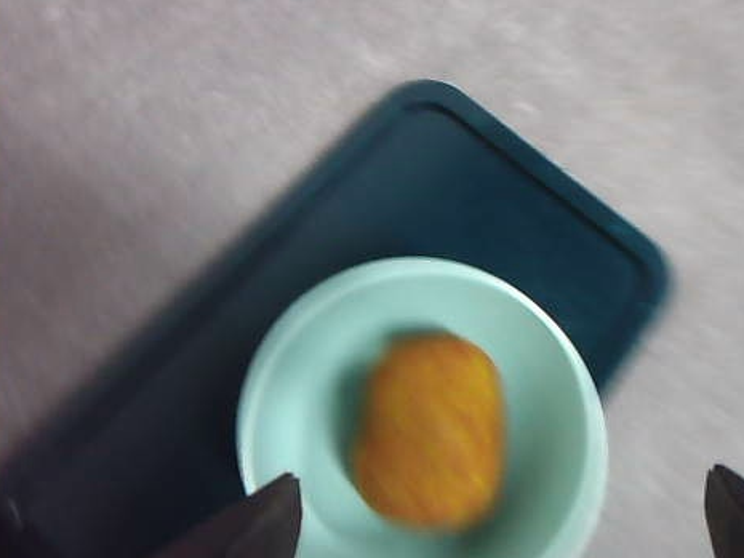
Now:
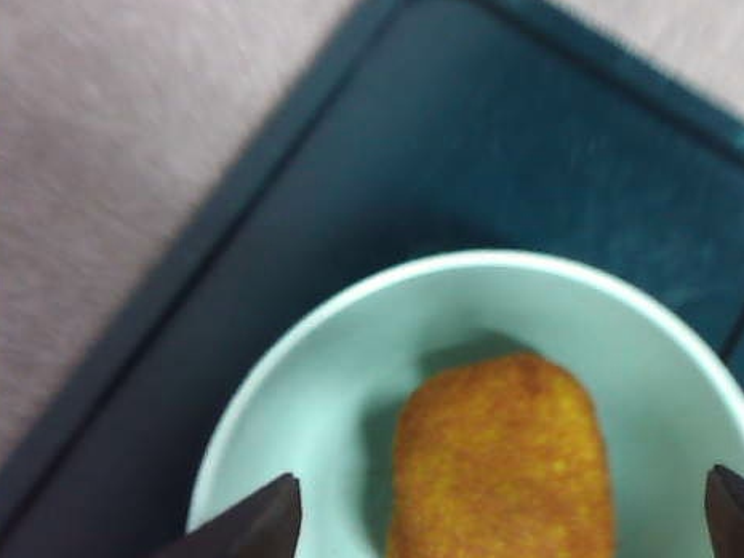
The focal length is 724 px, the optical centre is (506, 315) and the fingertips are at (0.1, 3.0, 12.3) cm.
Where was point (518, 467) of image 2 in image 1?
[448, 404]
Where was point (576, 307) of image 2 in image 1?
[490, 309]
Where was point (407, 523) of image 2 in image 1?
[374, 435]
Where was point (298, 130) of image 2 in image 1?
[324, 182]
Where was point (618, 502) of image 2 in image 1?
[510, 438]
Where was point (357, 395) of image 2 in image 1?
[343, 362]
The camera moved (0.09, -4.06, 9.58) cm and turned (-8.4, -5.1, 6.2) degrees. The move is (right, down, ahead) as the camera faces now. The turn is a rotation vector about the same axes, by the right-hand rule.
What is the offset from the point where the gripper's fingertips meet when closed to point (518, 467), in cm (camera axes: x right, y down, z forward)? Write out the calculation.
Same point in image 1: (448, 404)
Lens distortion: small
Without the rotation = (448, 404) rotated by (8.4, 5.1, -6.2) degrees = (517, 300)
Shift in y = 300 - 467 = -167 px
Pixels from centre = 300 - 315 = -15 px
Depth = (focal length * move down - pixels from centre * move ahead) / shift = (724 * (-4.06) - (-15) * 9.58) / (-167) = (-2939.44 - (-143.7)) / (-167) = -2795.74 / (-167) = 16.7 cm
Right of the camera = (x - centre x) * depth / focal length = (518 - 506) * 16.7 / 724 = 0.3 cm
Down from the camera = (y - centre y) * depth / focal length = (467 - 315) * 16.7 / 724 = 3.5 cm
Offset = (right, down, depth) - fingertips = (0.3, 3.5, 16.7) - (0.1, 3.0, 12.3) = (0.2, 0.5, 4.4) cm
Between the fingers? no
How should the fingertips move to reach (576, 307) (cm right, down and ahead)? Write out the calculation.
Same point in image 1: (490, 309)
Lens distortion: small
Without the rotation = (490, 309) rotated by (8.4, 5.1, -6.2) degrees = (548, 200)
Shift in y = 200 - 307 = -107 px
Pixels from centre = 200 - 315 = -115 px
Depth = (focal length * move down - pixels from centre * move ahead) / shift = (724 * (-4.06) - (-115) * 9.58) / (-107) = (-2939.44 - (-1101.7)) / (-107) = -1837.74 / (-107) = 17.2 cm
Right of the camera = (x - centre x) * depth / focal length = (576 - 506) * 17.2 / 724 = 1.7 cm
Down from the camera = (y - centre y) * depth / focal length = (307 - 315) * 17.2 / 724 = -0.2 cm
Offset = (right, down, depth) - fingertips = (1.7, -0.2, 17.2) - (0.1, 3.0, 12.3) = (1.6, -3.2, 4.9) cm
Between the fingers? no
